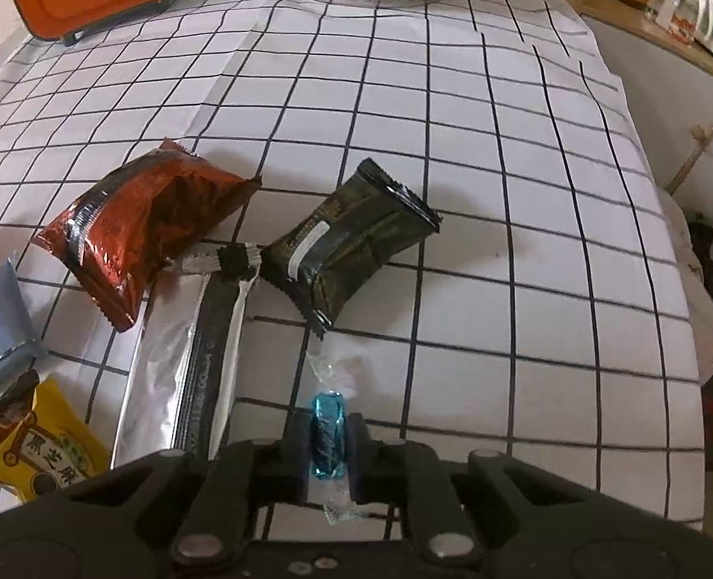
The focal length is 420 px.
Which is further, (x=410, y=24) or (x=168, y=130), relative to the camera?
(x=410, y=24)

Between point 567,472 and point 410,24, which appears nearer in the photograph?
point 567,472

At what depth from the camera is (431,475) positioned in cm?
7.6

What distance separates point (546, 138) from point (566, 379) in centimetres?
16.9

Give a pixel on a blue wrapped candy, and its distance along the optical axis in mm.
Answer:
[327,438], 121 mm

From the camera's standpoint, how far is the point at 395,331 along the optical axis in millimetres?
188

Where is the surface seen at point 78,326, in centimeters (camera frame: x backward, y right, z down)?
(-18.3, -14.2, 1.6)

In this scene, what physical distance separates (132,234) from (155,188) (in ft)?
0.075

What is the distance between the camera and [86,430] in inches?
5.49

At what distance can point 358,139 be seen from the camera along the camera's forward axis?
0.248 meters

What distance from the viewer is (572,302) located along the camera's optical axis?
0.650 feet

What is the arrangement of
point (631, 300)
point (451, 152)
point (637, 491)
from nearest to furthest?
1. point (637, 491)
2. point (631, 300)
3. point (451, 152)

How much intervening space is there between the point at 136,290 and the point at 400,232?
0.115m

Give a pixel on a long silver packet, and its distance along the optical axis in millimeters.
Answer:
(182,370), 154 millimeters

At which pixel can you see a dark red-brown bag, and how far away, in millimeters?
[136, 232], 161 millimeters

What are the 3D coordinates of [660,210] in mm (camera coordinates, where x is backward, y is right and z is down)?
(-236, 210, -58)

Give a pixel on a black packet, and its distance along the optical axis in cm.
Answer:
(348, 243), 17.6 cm

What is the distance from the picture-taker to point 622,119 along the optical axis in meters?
0.282

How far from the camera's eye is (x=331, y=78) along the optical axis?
0.280 m

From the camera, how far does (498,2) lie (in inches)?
14.91

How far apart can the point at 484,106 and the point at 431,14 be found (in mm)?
154
